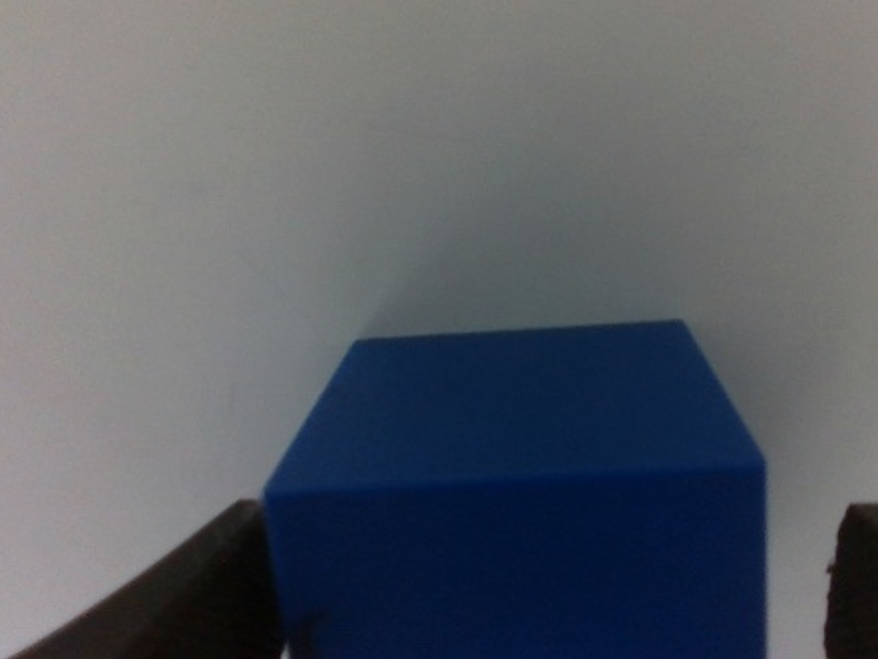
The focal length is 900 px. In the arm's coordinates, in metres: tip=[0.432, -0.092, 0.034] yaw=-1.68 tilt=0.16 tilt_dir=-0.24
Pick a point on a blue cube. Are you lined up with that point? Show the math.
Blue cube: at (512, 496)
Where the gripper would land: (554, 573)
Error right in the picture ≈ -0.005 m
Error up in the picture ≈ 0.020 m
Picture right, in the arm's axes = (cos(yaw), sin(yaw)) = (cos(-1.68), sin(-1.68)) = (-0.109, -0.994)
Picture up, in the arm's axes = (-sin(yaw), cos(yaw)) = (0.994, -0.109)
Move = error right * picture right + error up * picture up = -0.005 * (-0.109, -0.994) + 0.020 * (0.994, -0.109) = (0.020, 0.003) m
Goal = tip + move = (0.432, -0.092) + (0.020, 0.003) = (0.452, -0.089) m
Distance to move = sqrt(0.020^2 + 0.003^2) = 0.02022 m
Lined up (within 0.02 m)? 0.02022 >= 0.02, so no
